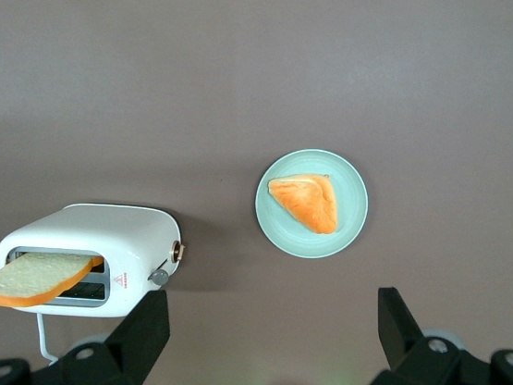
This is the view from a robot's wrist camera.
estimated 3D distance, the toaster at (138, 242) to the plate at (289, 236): 0.257 m
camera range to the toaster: 0.527 m
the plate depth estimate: 0.655 m
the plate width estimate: 0.201 m
